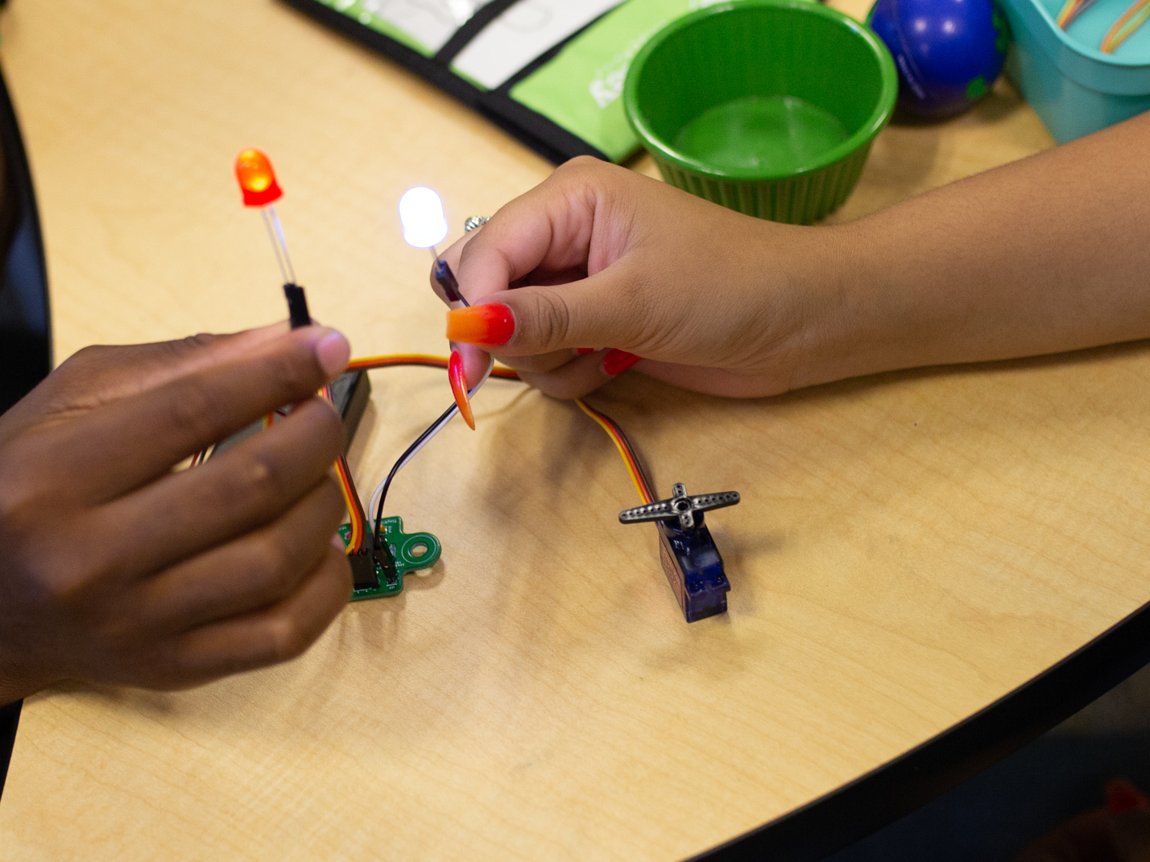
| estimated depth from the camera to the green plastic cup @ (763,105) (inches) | 21 |
